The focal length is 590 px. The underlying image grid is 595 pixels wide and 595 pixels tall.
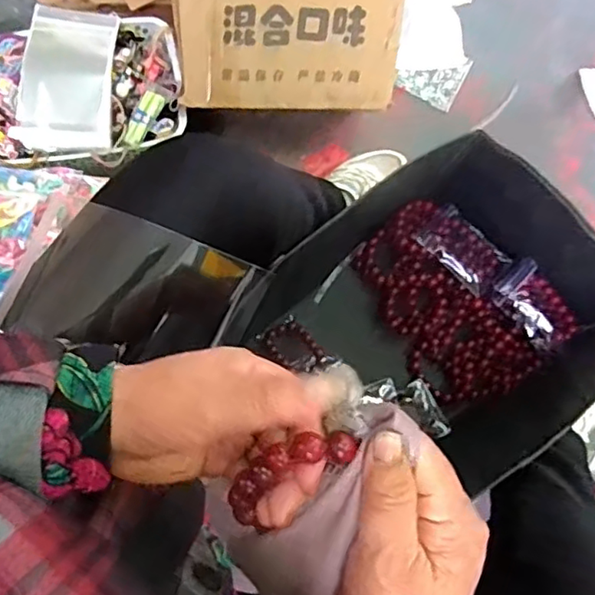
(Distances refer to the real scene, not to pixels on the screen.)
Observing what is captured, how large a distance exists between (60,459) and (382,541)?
0.489 feet

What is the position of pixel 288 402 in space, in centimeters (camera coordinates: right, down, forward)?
(-0.5, 4.4, 24.9)

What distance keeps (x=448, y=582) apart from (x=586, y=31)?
104.6 centimetres

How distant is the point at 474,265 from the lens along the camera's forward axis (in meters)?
0.87

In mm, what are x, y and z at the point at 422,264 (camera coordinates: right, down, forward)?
(166, -46, 870)

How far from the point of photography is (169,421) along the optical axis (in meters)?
0.25

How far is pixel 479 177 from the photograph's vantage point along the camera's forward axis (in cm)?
80.2

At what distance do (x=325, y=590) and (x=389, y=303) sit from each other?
0.57 meters

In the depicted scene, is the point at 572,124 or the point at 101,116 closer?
the point at 101,116

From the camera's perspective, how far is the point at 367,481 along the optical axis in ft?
0.89

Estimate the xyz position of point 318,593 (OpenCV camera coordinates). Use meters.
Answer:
(0.009, 0.151, 0.303)

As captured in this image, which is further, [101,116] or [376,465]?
[101,116]

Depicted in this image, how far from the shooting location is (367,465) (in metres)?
0.27

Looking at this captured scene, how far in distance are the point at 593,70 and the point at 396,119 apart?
1.102ft

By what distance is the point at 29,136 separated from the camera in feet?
2.35

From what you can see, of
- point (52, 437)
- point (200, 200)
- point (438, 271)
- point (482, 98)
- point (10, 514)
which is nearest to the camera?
point (10, 514)

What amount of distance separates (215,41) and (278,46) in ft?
0.26

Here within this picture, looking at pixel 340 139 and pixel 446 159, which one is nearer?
pixel 446 159

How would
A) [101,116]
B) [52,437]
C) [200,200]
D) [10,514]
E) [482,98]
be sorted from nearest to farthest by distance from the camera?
[10,514] → [52,437] → [200,200] → [101,116] → [482,98]

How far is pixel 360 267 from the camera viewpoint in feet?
2.85

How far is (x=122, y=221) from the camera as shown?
0.42 metres

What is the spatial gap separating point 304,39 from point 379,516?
2.106 ft

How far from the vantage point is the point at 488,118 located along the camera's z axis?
962 mm
